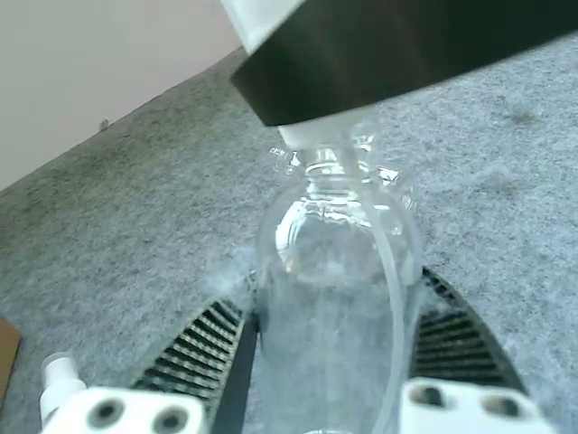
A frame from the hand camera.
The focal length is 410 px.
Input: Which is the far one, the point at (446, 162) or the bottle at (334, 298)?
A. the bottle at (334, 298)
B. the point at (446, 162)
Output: B
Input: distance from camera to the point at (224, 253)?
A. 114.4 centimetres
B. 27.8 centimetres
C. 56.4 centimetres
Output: B
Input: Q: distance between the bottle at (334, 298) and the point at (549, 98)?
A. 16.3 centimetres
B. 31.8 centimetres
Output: B
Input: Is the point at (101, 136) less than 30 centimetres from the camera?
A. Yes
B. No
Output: B
